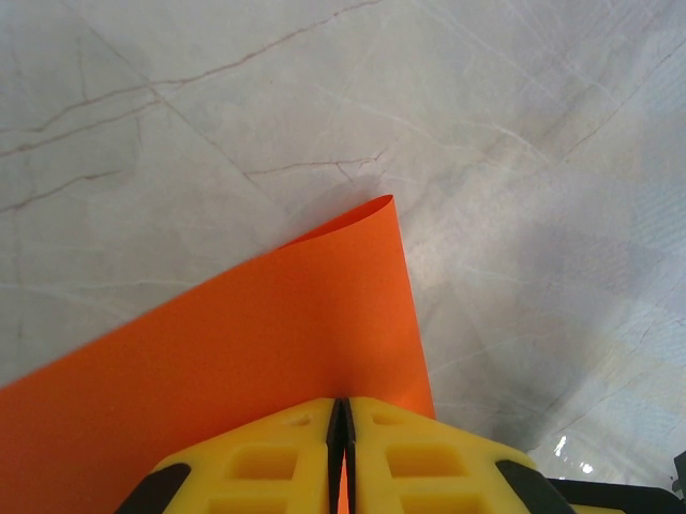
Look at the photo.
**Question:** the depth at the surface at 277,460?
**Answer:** 2.7 inches

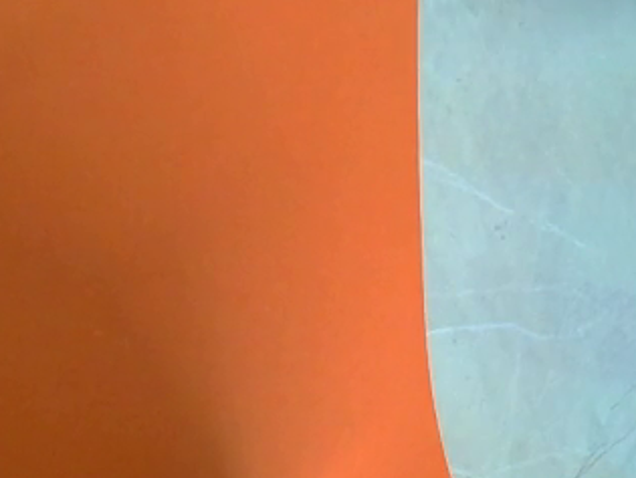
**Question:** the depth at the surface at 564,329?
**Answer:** 5.8 inches

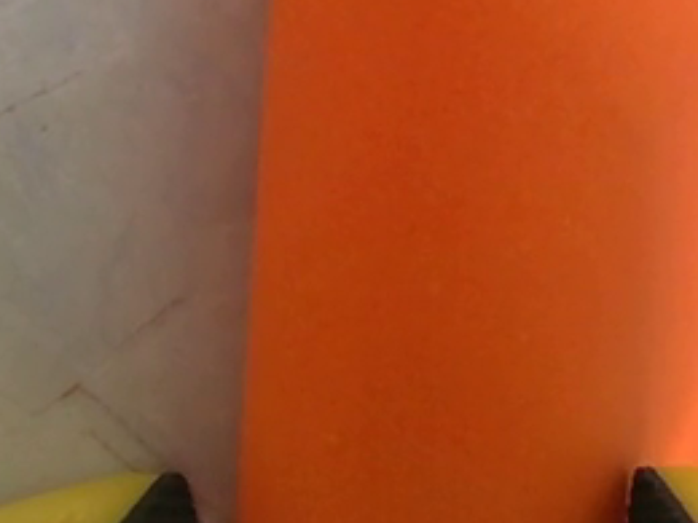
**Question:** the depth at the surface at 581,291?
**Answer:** 3.6 inches

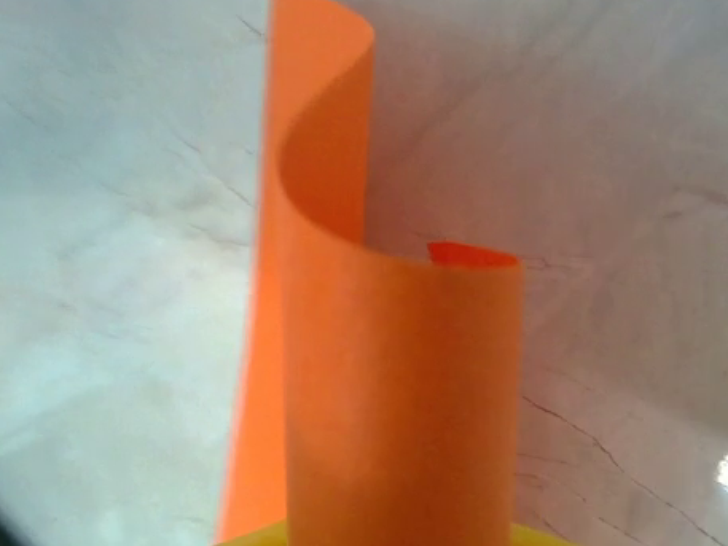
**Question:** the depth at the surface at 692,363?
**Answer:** 4.2 inches

